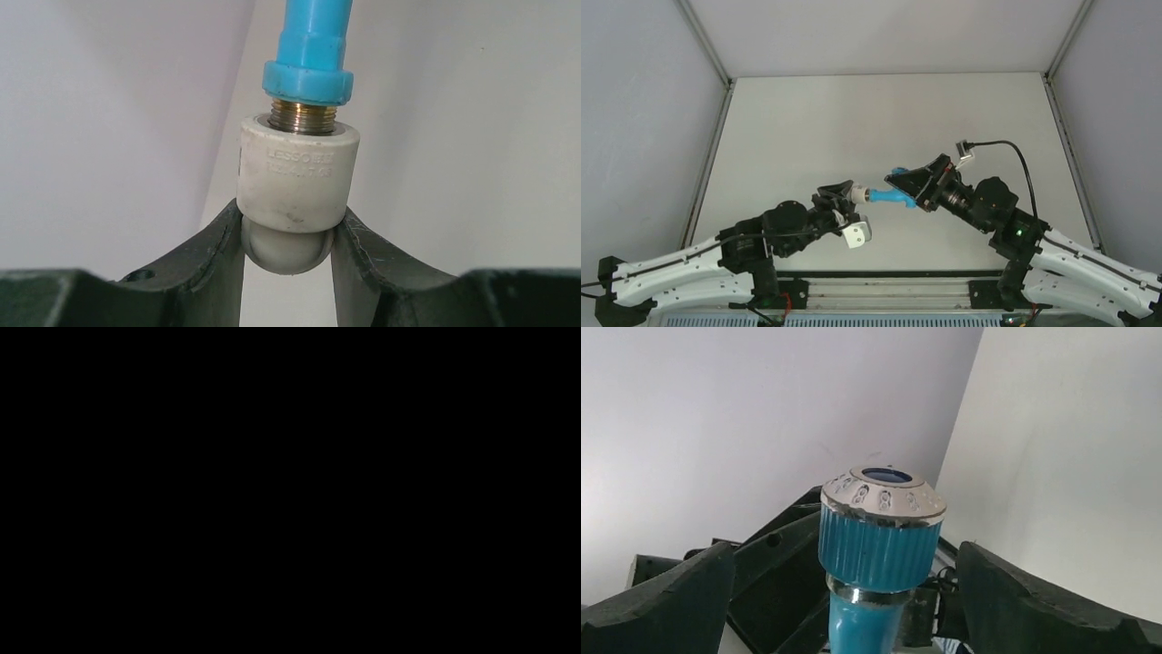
[INFO] end effector tip to the silvery cap at pixel <881, 527> distance: 3 cm.
